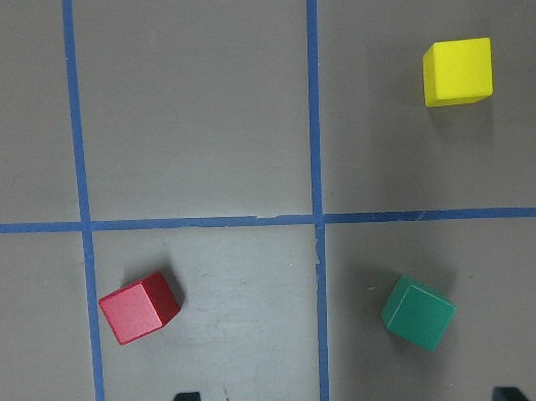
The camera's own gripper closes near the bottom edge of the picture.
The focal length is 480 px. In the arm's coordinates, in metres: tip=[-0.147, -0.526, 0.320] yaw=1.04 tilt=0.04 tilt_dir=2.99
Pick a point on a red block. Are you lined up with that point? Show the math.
Red block: at (142, 307)
Spot straight below the gripper: (326, 262)
Error right in the image ~ -0.173 m
Error up in the image ~ -0.032 m
Image right, in the arm's axes = (cos(yaw), sin(yaw)) = (cos(1.04), sin(1.04)) = (0.506, 0.862)
Image up, in the arm's axes = (-sin(yaw), cos(yaw)) = (-0.862, 0.506)
Move = error right * image right + error up * image up = -0.173 * (0.506, 0.862) + (-0.032) * (-0.862, 0.506) = (-0.060, -0.165) m
Goal = tip + move = (-0.147, -0.526) + (-0.060, -0.165) = (-0.207, -0.691) m
Distance to move = sqrt((-0.060)**2 + (-0.165)**2) = 0.176 m
Lined up (within 0.02 m)? 0.176 >= 0.02, so no
